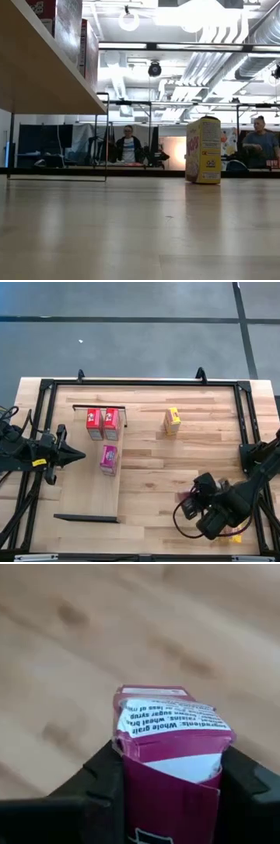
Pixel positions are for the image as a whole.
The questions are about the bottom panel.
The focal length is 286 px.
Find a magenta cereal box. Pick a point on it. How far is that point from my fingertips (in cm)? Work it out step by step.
Where the fingertips would meet: at (165, 743), depth ≈ 10.9 cm
Magenta cereal box: at (169, 755), depth ≈ 7.8 cm
Ahead = object depth - fingertip depth = 7.8 - 10.9 = -3.1 cm
Right of the fingertips ≈ -0.2 cm
Down from the fingertips ≈ -0.2 cm
Distance = sqrt(ahead^2 + right^2 + down^2) = sqrt((-3.1)^2 + (-0.2)^2 + (-0.2)^2) = 3.1 cm
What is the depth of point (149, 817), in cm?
7.7
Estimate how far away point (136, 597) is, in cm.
27.4
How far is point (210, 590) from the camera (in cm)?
26.4
